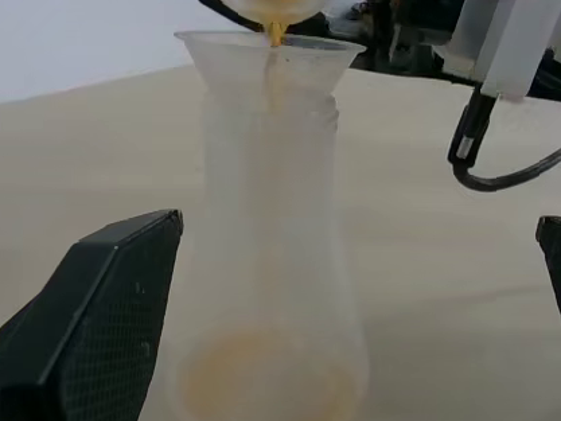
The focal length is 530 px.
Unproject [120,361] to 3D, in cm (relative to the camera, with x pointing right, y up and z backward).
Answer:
(-2.1, -2.0, -7.3)

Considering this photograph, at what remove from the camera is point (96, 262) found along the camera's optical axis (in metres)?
0.07

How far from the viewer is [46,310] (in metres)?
0.07

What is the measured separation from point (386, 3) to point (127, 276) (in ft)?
0.58

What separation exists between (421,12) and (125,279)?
0.16 meters

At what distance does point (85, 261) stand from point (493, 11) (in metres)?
0.17

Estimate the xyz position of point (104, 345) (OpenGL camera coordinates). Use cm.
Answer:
(-2.2, -1.7, -6.9)

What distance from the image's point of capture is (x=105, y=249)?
7.6 centimetres

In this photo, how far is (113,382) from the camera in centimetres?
7.1

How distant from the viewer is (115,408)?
0.07m

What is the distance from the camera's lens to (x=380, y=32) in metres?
0.22

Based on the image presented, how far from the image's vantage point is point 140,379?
81 millimetres

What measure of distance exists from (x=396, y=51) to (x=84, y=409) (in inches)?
7.24

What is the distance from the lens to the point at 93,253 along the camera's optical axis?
0.08m
